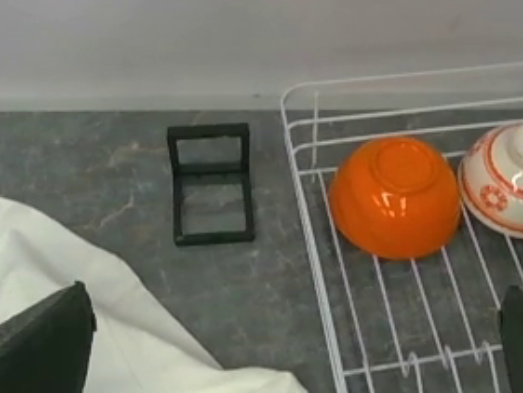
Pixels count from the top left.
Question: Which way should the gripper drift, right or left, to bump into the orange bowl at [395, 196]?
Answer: right

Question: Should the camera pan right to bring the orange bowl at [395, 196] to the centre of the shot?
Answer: yes

